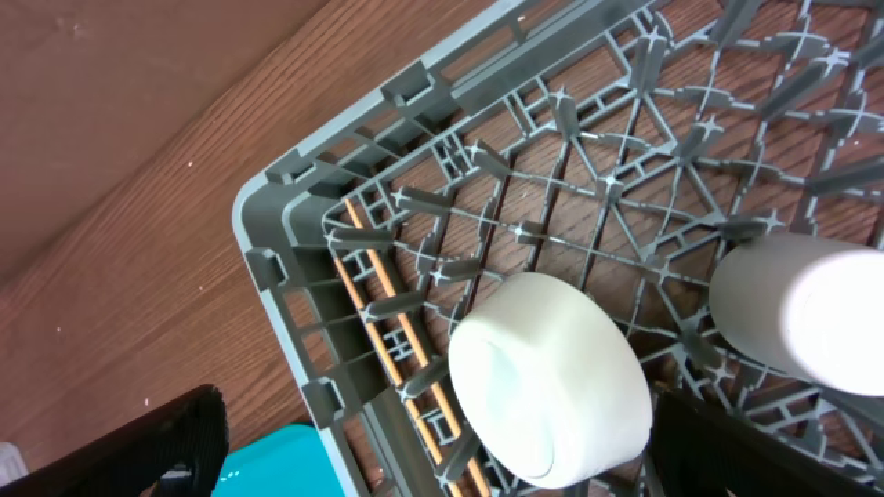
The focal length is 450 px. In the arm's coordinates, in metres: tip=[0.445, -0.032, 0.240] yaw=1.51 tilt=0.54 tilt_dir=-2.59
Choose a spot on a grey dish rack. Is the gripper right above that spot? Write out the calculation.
Grey dish rack: pixel (464, 188)
Where the gripper would land: (526, 320)
Error right in the picture ~ -0.062 m
Error up in the picture ~ 0.080 m
Picture right, in the arm's axes = (cos(yaw), sin(yaw)) = (cos(1.51), sin(1.51)) = (0.061, 0.998)
Picture up, in the arm's axes = (-sin(yaw), cos(yaw)) = (-0.998, 0.061)
Move = error right * picture right + error up * picture up = -0.062 * (0.061, 0.998) + 0.080 * (-0.998, 0.061) = (-0.084, -0.057) m
Target = tip + move = (0.445, -0.032) + (-0.084, -0.057) = (0.361, -0.089) m
Length of the move = sqrt((-0.084)**2 + (-0.057)**2) = 0.102 m
Lined up (within 0.02 m)? 0.102 >= 0.02, so no
